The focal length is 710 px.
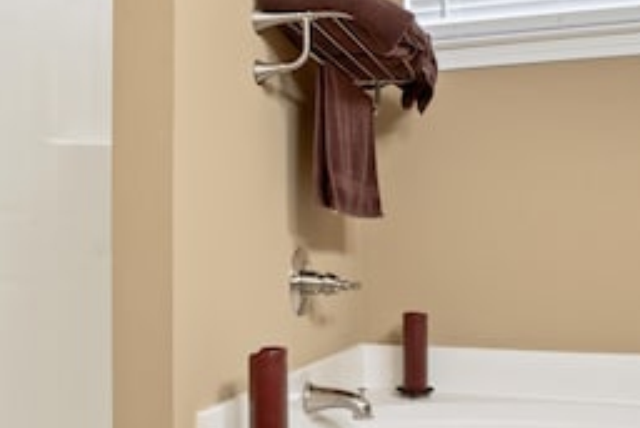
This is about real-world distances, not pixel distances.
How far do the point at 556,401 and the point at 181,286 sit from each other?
137 cm

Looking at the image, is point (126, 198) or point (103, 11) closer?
point (126, 198)

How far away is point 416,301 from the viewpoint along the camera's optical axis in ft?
7.68

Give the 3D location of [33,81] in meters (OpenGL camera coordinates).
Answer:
(-0.90, 0.41, -2.18)

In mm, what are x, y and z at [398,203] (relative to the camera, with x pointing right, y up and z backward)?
(255, 26, -2385)

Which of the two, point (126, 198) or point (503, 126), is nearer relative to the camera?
point (126, 198)

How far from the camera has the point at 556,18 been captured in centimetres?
229

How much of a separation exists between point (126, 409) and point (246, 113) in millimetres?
681

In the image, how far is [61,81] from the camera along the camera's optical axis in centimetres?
220

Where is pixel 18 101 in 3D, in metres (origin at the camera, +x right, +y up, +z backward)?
(-0.93, 0.34, -2.15)

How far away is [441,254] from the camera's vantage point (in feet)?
7.64

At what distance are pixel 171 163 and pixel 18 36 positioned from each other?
1197mm

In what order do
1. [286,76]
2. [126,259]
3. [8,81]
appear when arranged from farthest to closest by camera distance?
[8,81] → [286,76] → [126,259]

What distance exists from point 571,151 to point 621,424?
2.71 ft

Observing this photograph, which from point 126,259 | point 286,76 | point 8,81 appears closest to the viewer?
point 126,259

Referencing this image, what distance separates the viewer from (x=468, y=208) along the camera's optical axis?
2313mm

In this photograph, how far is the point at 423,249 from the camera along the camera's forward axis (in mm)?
2349

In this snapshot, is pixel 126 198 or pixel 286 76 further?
pixel 286 76

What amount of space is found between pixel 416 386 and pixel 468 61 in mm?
1033

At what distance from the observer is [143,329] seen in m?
1.24

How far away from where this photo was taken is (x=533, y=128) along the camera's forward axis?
2.27 m

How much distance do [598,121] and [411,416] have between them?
106cm

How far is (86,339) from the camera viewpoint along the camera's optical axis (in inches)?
84.1
